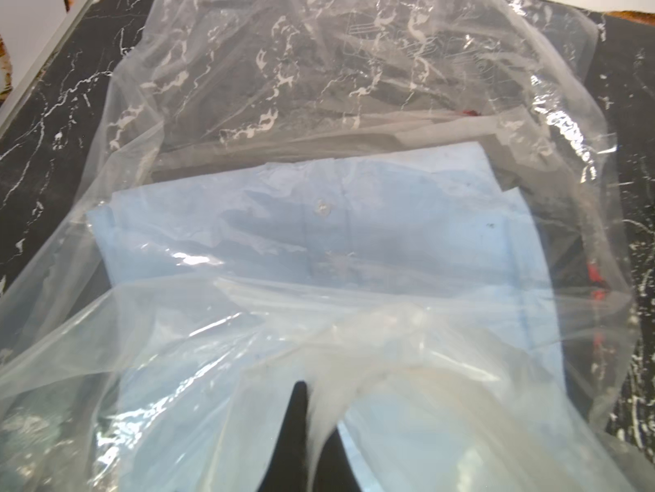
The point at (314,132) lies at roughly 27.5 centimetres from the camera.
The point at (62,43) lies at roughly 28.1 centimetres from the camera.
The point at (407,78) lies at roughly 30.3 centimetres from the camera.
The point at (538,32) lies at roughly 33.6 centimetres from the camera.
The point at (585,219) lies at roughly 27.4 centimetres from the camera.
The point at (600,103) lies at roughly 31.3 centimetres from the camera.
